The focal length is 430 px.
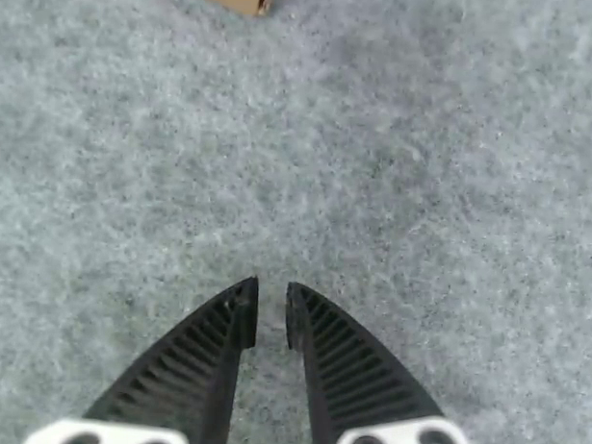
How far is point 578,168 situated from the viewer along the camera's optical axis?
15.7 centimetres

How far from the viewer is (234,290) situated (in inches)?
4.68

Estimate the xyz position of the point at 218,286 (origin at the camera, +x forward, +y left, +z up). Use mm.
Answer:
(131, 23, -20)

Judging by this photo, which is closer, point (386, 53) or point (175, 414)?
point (175, 414)

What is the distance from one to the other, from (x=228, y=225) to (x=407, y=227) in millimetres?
59

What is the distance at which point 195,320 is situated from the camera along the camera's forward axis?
0.106 m

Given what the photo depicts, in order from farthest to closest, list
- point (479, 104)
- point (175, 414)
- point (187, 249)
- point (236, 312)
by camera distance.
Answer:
1. point (479, 104)
2. point (187, 249)
3. point (236, 312)
4. point (175, 414)

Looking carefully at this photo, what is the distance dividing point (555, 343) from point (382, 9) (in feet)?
0.430

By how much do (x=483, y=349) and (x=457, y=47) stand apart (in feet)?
0.342

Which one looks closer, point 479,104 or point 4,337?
point 4,337

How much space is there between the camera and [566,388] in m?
0.152

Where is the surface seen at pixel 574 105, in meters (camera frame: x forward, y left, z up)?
(0.157, -0.102, 0.043)

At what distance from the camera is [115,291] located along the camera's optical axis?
126 mm

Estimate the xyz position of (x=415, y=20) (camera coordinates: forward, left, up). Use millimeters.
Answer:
(147, -40, 68)

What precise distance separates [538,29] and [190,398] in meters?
0.166

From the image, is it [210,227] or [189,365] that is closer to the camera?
[189,365]

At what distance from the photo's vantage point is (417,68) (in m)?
0.146

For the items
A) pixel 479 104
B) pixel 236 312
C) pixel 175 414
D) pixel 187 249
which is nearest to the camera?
pixel 175 414

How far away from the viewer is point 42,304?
0.122m

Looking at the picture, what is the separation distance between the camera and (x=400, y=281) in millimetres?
142

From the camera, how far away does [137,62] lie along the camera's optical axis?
5.21 inches

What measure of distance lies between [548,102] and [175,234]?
137mm
